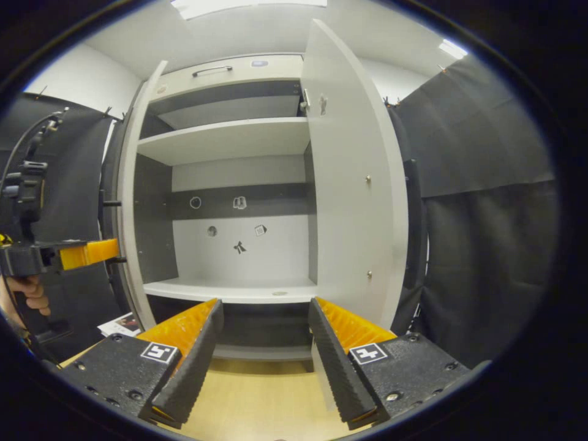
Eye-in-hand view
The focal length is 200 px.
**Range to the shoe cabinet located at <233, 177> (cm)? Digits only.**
33.7

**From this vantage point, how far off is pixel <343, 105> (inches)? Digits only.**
4.1

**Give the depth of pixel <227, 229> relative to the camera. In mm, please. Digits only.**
339

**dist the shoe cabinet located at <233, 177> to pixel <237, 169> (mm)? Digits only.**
20

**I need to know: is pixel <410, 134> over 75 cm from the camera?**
no

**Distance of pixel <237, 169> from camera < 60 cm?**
yes

